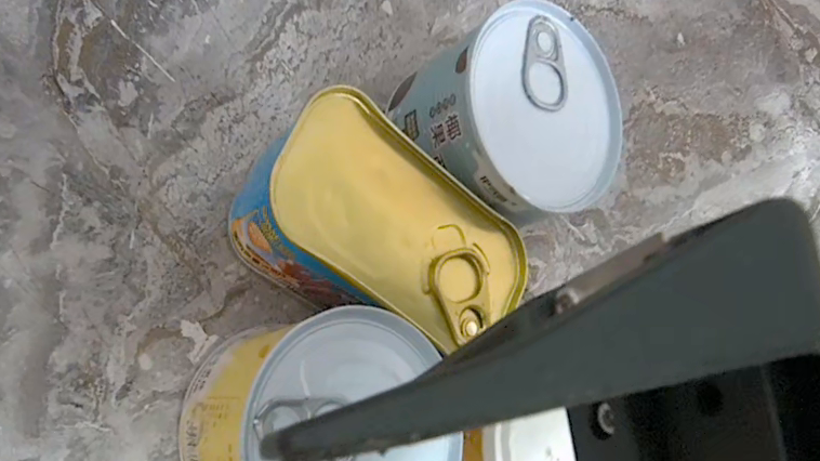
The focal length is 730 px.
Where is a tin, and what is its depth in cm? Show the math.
Location: (507, 108)
Edge pixels: (462, 40), (590, 205)
Apparent size = sqrt((590 - 462)^2 + (205 - 40)^2) = 209 px
Physical size: about 7.5 cm
Depth = focal length * physical size / apparent size = 730 * 7.5 / 209 = 26.2 cm
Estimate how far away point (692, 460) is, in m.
0.142
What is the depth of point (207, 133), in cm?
26.2
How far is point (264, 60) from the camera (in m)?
0.276
